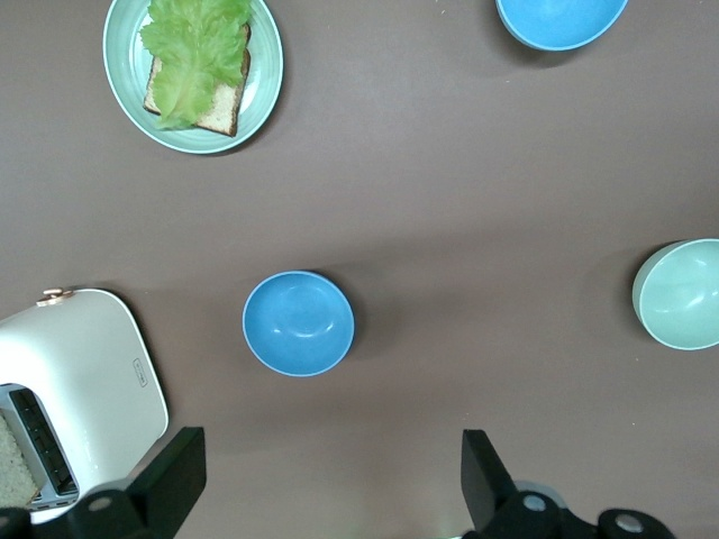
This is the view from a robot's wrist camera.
Operator question: is the blue bowl @ (298,320) on the right of the gripper?
A) No
B) Yes
A) No
The blue bowl @ (298,320): how far in front of the fingers, along the direction the hand points?
A) 23 cm
B) 13 cm
C) 40 cm
C) 40 cm
